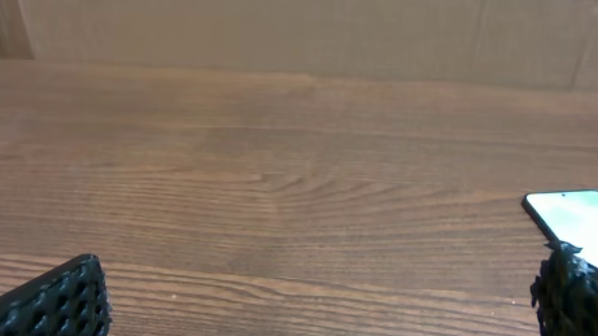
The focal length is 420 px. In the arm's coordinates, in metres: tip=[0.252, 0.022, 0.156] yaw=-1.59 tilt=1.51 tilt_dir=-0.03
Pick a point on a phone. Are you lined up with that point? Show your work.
Phone: pixel (577, 217)
Going straight down, the gripper lands: below the picture
Offset right in the picture ≈ 0.227 m
Offset up in the picture ≈ 0.197 m
Picture right, in the arm's axes = (cos(yaw), sin(yaw)) = (cos(-1.59), sin(-1.59)) = (-0.019, -1.000)
Picture up, in the arm's axes = (-sin(yaw), cos(yaw)) = (1.000, -0.019)
Move = offset right × picture right + offset up × picture up = 0.227 × (-0.019, -1.000) + 0.197 × (1.000, -0.019) = (0.193, -0.231) m
Goal = tip + move = (0.252, 0.022) + (0.193, -0.231) = (0.445, -0.209) m
Distance to move = √(0.193² + (-0.231)²) = 0.301 m
Lined up (within 0.02 m)? 0.301 ≥ 0.02, so no
